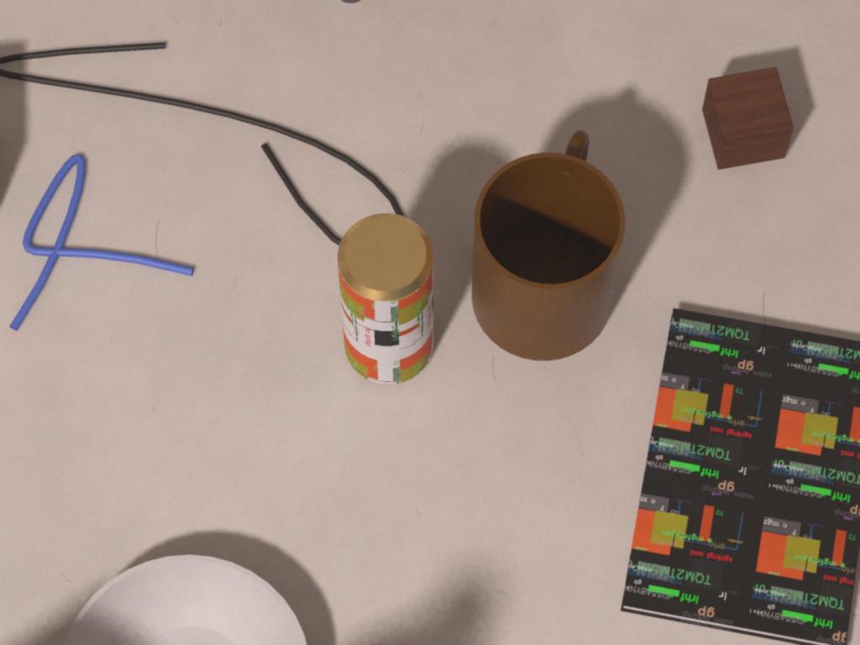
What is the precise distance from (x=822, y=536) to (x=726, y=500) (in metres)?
0.058

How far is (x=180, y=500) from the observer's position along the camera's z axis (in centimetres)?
149.4

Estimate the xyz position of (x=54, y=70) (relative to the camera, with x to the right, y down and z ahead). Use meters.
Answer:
(-0.235, -0.158, 1.603)

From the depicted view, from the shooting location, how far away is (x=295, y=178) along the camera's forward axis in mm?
1574

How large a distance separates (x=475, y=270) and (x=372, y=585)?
7.54 inches

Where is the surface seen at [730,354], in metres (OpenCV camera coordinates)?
(0.178, 0.019, 1.516)

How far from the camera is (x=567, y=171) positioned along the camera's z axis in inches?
58.02

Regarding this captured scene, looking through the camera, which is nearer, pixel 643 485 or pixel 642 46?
pixel 643 485

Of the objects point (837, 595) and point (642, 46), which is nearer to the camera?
point (837, 595)

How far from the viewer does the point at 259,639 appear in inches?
57.06

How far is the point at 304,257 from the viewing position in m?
1.553

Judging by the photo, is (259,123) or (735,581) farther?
(259,123)

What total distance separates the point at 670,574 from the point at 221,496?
0.264m

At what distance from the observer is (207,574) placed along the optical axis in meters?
1.448

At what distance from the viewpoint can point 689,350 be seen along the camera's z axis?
151.7 cm

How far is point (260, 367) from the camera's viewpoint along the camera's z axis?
5.006 feet

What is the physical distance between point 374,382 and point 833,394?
0.886 ft

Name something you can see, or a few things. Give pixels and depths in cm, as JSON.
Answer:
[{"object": "can", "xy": [386, 297], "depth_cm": 140.0}]
